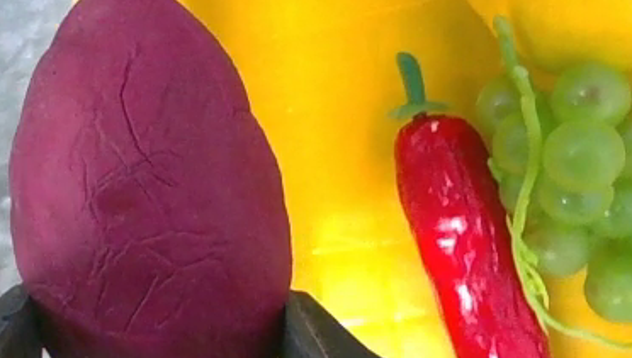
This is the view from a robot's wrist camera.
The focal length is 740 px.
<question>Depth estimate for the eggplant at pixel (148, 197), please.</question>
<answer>Around 11.6 centimetres.</answer>
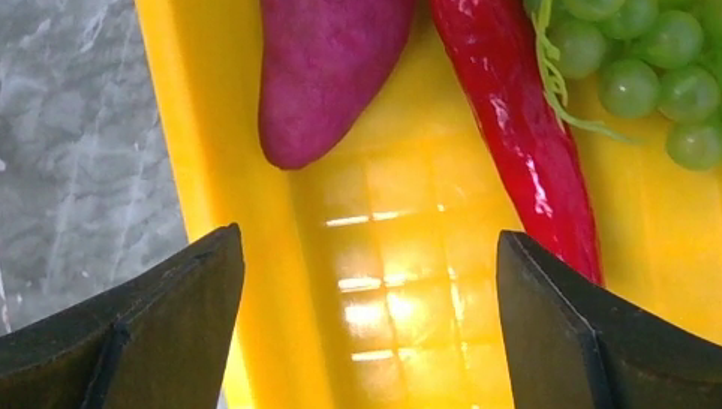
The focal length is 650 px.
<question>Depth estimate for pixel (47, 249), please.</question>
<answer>Around 29.5 centimetres.</answer>
